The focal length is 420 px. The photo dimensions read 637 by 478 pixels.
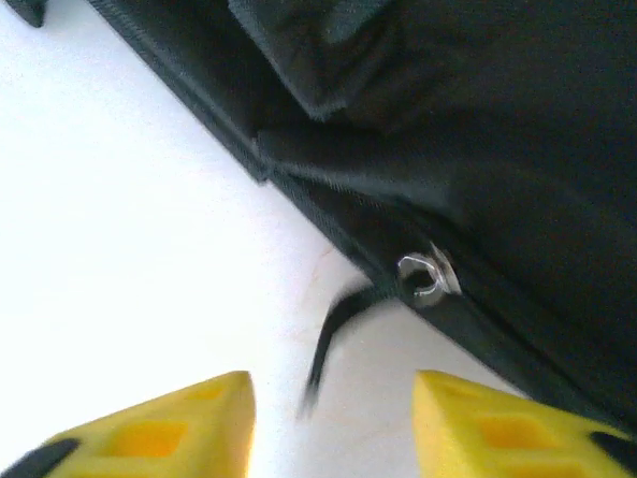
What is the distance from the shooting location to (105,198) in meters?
0.185

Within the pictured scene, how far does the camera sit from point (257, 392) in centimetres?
17.6

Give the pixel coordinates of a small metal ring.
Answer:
[428, 278]

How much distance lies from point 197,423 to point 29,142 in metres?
0.180

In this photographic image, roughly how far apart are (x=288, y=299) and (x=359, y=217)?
55mm

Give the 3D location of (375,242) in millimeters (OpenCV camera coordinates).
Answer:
(18, 1, 134)

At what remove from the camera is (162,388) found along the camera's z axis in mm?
182

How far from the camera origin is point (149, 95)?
0.182 m

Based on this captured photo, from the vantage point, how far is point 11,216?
0.632 ft

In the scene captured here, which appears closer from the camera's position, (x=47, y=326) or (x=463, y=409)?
(x=463, y=409)

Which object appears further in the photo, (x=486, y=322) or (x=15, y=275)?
(x=15, y=275)

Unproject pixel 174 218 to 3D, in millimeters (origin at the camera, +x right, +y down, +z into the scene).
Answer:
(-61, -9, 180)

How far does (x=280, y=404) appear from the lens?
0.572 feet

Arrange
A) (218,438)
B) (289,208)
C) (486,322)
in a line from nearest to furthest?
(218,438)
(486,322)
(289,208)

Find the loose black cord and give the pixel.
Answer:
[331, 338]

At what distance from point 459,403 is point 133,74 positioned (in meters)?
0.182

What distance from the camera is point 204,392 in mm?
81

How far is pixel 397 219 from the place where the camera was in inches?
5.22

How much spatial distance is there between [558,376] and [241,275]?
119 mm
